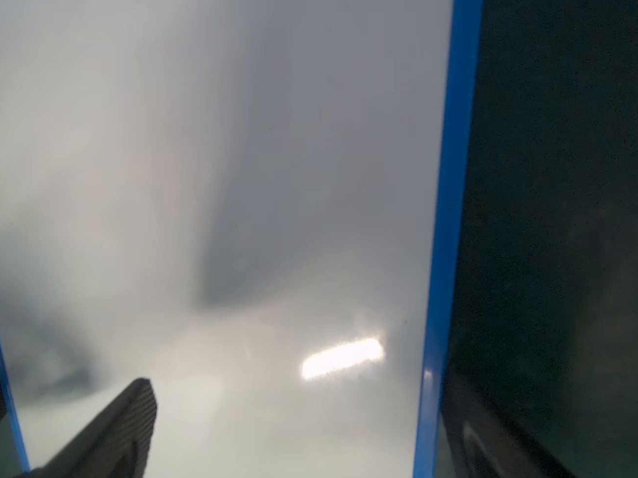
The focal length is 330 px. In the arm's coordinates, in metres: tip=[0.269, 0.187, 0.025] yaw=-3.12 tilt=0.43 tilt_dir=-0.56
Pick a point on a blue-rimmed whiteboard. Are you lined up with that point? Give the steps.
Blue-rimmed whiteboard: pixel (189, 94)
Where the gripper would land: (312, 359)
Error right in the image ≈ -0.041 m
Error up in the image ≈ 0.081 m
Image right, in the arm's axes = (cos(yaw), sin(yaw)) = (cos(-3.12), sin(-3.12)) = (-1.000, -0.022)
Image up, in the arm's axes = (-sin(yaw), cos(yaw)) = (0.022, -1.000)
Move = error right × image right + error up × image up = -0.041 × (-1.000, -0.022) + 0.081 × (0.022, -1.000) = (0.043, -0.080) m
Target = tip + move = (0.269, 0.187) + (0.043, -0.080) = (0.312, 0.107) m
Distance to move = √(0.043² + (-0.080)²) = 0.091 m
Lined up (within 0.02 m)? 0.091 ≥ 0.02, so no
